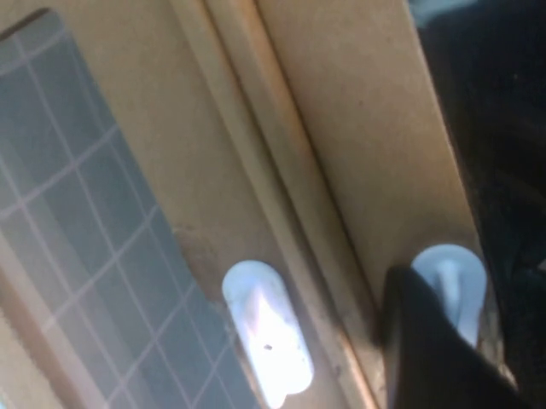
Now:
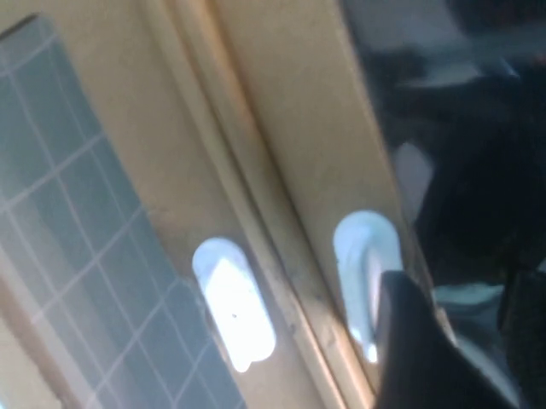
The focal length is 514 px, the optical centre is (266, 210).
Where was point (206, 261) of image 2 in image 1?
[239, 286]
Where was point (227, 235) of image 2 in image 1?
[263, 258]
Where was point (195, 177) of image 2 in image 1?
[229, 191]
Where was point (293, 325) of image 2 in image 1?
[338, 367]
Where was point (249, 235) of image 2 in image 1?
[291, 263]
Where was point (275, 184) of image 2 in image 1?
[327, 205]
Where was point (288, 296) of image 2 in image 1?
[335, 336]
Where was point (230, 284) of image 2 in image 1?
[266, 316]
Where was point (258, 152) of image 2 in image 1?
[308, 167]
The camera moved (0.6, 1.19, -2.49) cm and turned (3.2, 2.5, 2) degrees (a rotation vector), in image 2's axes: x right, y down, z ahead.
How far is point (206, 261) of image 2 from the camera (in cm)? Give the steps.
In image 1: (239, 286)
Lens distortion: small
Corrected for the turn = (239, 286) rotated by (-3.2, -2.5, -2) degrees = (219, 317)
Shift in y = 317 − 261 = 56 px
Pixels from centre = 317 − 210 = 107 px
Depth = (focal length × move down − pixels from centre × move ahead) ÷ shift = (514 × 1.19 − 107 × (-2.49)) ÷ 56 = (611.66 − (-266.43)) ÷ 56 = 878.09 ÷ 56 = 15.7 cm
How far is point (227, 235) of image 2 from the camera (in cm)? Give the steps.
In image 1: (263, 258)
Lens distortion: small
Corrected for the turn = (263, 258) rotated by (-3.2, -2.5, -2) degrees = (243, 288)
Shift in y = 288 − 235 = 53 px
Pixels from centre = 288 − 210 = 78 px
Depth = (focal length × move down − pixels from centre × move ahead) ÷ shift = (514 × 1.19 − 78 × (-2.49)) ÷ 53 = (611.66 − (-194.22)) ÷ 53 = 805.88 ÷ 53 = 15.2 cm
